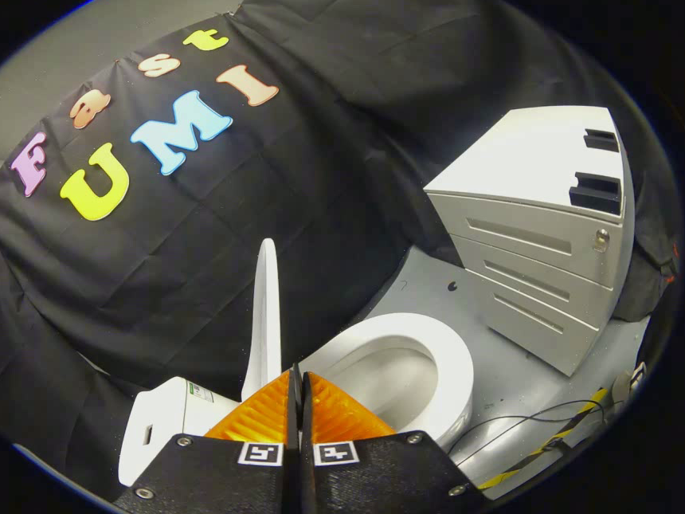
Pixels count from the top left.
depth diff point 322,264 - point 479,371:
47 cm
dist point 158,301 to point 283,207:
68 cm
estimated depth of point 295,279:
110 cm
farther one between point 494,262 and point 283,207:
point 283,207
point 158,301 distance to camera:
82 cm
range to point 439,370:
35 cm
line length point 439,370 to point 479,371:
52 cm
